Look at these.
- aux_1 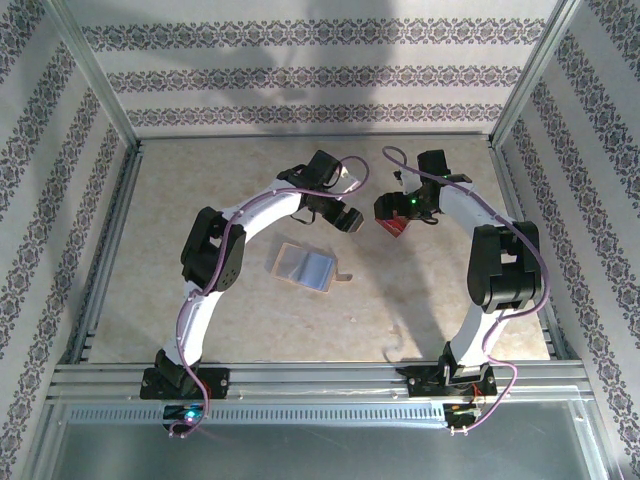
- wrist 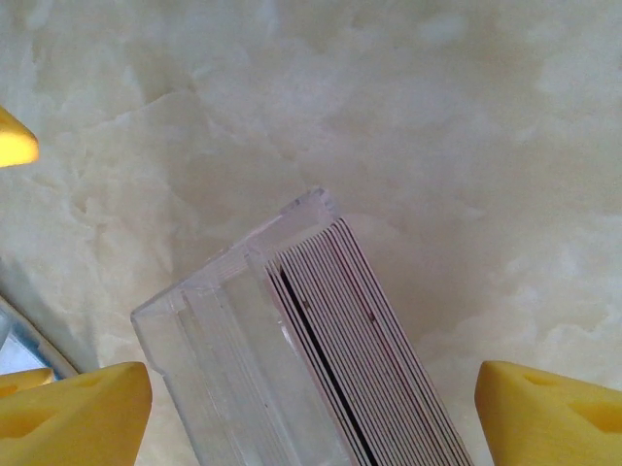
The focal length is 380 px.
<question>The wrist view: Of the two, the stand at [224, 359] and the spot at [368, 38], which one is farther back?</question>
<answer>the stand at [224, 359]</answer>
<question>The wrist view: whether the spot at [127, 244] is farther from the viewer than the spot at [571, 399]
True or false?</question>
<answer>true</answer>
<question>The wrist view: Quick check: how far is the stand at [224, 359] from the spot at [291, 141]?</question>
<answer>about 112mm</answer>
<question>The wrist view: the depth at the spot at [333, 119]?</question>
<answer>about 169mm</answer>
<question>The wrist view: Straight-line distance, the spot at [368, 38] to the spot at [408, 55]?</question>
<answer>about 20mm</answer>
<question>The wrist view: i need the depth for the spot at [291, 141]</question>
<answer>about 177mm</answer>
